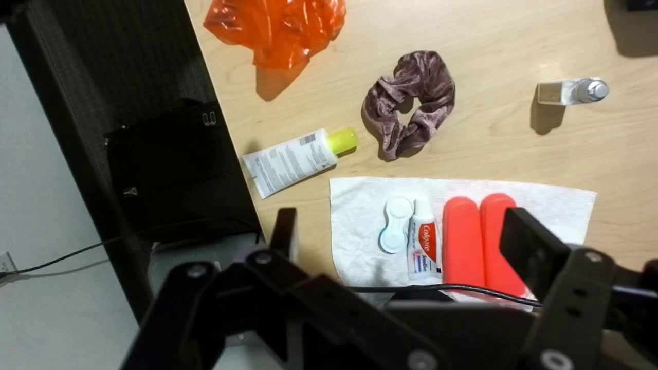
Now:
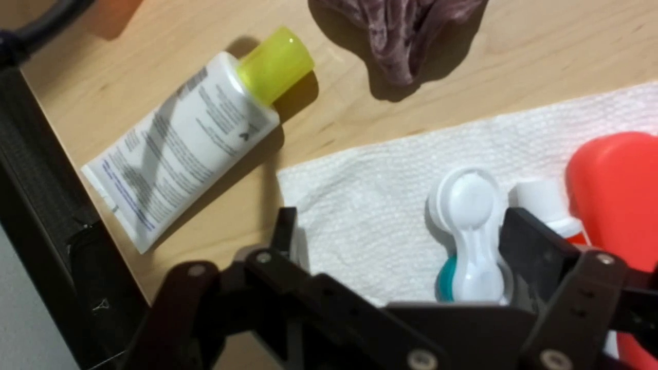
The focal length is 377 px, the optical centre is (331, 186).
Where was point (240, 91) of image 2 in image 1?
[327, 149]
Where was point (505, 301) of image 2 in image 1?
[407, 248]
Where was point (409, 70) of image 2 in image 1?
[395, 155]
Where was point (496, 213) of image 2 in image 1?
[409, 215]
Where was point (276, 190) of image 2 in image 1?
[328, 186]
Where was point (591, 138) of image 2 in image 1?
[457, 195]
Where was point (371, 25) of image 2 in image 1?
[385, 139]
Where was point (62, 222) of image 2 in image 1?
[93, 113]
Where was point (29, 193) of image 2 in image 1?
[65, 81]
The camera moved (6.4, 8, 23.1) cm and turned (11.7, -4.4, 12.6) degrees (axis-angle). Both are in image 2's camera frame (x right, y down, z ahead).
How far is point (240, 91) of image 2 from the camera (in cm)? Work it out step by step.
In image 1: (327, 149)
Lens distortion: small
Without the rotation = (327, 149) rotated by (-11.7, 4.4, -12.6) degrees = (356, 224)
Disparity in y = 224 − 91 = 133 px
Pixels from centre = 224 − 186 = 38 px
Depth = (focal length × move down − pixels from centre × move ahead) ÷ disparity = (377 × 8 − 38 × 23.1) ÷ 133 = (3016 − 877.8) ÷ 133 = 2138.2 ÷ 133 = 16.1 cm
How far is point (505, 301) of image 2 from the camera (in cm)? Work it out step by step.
In image 1: (407, 248)
Lens distortion: small
Without the rotation = (407, 248) rotated by (-11.7, 4.4, -12.6) degrees = (464, 309)
Disparity in x = 464 − 505 = -41 px
Pixels from centre = 464 − 331 = 133 px
Depth = (focal length × move right − pixels from centre × move ahead) ÷ disparity = (377 × 6.4 − 133 × 23.1) ÷ (-41) = (2412.8 − 3072.3) ÷ (-41) = -659.5 ÷ (-41) = 16.1 cm
